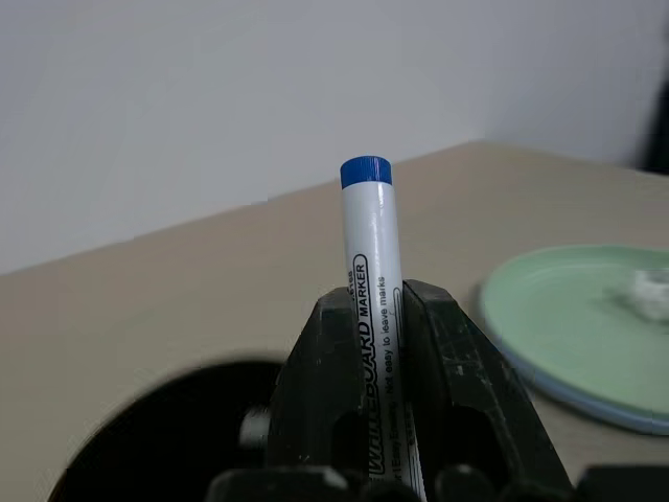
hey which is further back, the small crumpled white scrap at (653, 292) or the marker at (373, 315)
It would be the small crumpled white scrap.
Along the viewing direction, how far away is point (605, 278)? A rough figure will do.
Roughly 333 mm.
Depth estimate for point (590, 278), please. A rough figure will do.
336 mm or so.
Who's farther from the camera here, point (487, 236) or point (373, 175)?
Point (487, 236) is farther.
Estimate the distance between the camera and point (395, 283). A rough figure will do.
About 95 mm from the camera.
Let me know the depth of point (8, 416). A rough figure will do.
Estimated at 275 mm.
